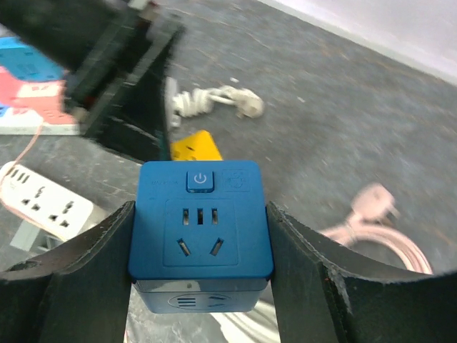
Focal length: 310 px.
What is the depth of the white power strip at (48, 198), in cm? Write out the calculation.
Actual span ≈ 5.0 cm
Endpoints: (35, 222), (57, 184)
Span in pixels = √((57 − 35)² + (222 − 184)²) = 44 px
Depth = focal length × actual span / span in pixels = 310 × 5.0 / 44 = 35.2 cm
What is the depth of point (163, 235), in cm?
12.7
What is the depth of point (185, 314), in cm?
31.2
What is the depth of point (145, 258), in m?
0.122
